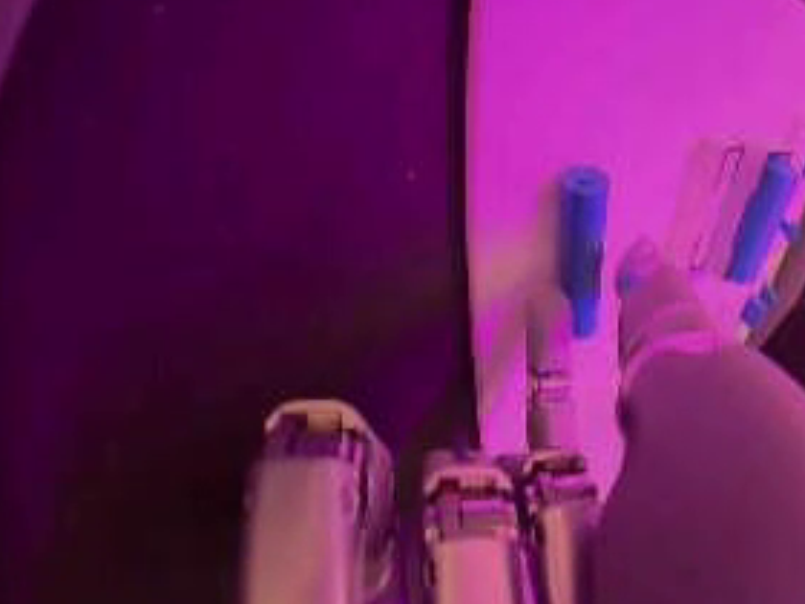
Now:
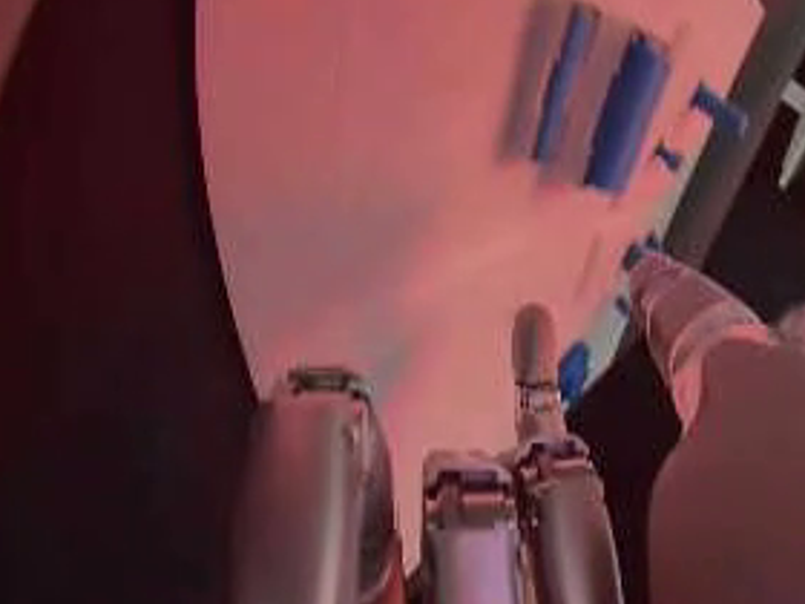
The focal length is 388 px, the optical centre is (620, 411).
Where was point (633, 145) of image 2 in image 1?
[763, 240]
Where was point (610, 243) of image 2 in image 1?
[733, 305]
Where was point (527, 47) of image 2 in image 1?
[686, 185]
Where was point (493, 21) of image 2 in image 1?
[665, 175]
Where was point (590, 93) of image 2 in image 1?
[732, 211]
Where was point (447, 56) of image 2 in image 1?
[634, 210]
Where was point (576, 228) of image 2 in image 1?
[709, 303]
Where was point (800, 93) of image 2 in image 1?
out of view
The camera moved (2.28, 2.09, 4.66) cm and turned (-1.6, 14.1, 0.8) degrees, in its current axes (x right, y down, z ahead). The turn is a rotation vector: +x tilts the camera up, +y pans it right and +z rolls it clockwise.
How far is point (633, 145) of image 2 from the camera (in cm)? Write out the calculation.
Same point in image 1: (763, 240)
Lens distortion: too large to triangulate
Estimated depth ≈ 16.8 cm
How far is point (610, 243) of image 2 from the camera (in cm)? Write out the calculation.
Same point in image 1: (733, 305)
Lens distortion: too large to triangulate
Estimated depth ≈ 29.2 cm
